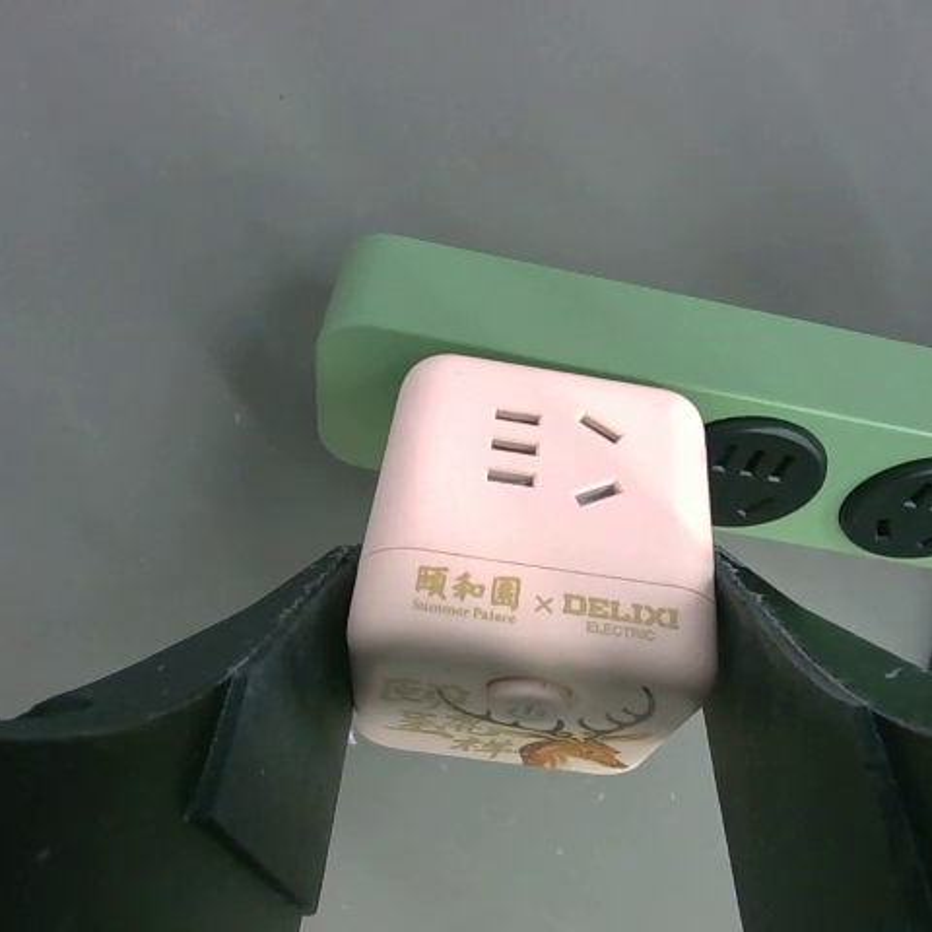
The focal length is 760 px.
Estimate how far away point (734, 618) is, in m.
0.114
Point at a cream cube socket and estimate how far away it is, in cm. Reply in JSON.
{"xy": [532, 620], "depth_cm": 10.9}
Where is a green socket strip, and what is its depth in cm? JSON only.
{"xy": [876, 447], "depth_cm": 15.9}
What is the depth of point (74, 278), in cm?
16.6
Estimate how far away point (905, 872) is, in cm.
6.4
